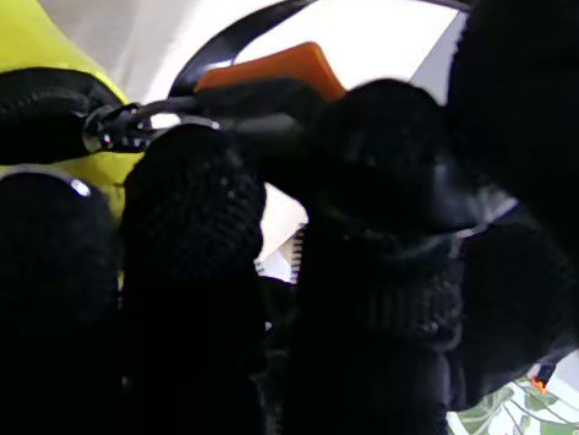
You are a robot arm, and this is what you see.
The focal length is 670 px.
Any idea how far the surface at (x=81, y=272) is from the surface at (x=420, y=217)?
Options: 1.7 inches | 0.4 inches | 0.2 inches | 0.9 inches
1.7 inches
So is the surface at (x=81, y=115) further from the camera than 10 inches, would you say?
Options: No | Yes
No
What's the camera's distance to the surface at (x=427, y=136)?
Options: 1.8 inches | 3.3 inches | 1.0 inches
3.3 inches
How far from the camera would you say the surface at (x=509, y=115) is?
Options: 4.9 inches | 7.8 inches | 3.1 inches | 2.0 inches
3.1 inches
depth of the surface at (x=81, y=272)
Options: 12.8 inches | 25.8 inches | 3.1 inches | 6.3 inches
3.1 inches
